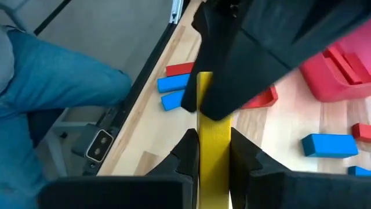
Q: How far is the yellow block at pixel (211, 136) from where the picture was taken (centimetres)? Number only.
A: 8.6
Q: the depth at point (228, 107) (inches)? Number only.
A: 3.1
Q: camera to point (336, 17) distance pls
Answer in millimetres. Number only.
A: 71
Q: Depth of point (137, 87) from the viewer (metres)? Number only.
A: 0.360
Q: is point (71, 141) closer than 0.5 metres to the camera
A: No
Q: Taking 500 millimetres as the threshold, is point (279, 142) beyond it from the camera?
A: No
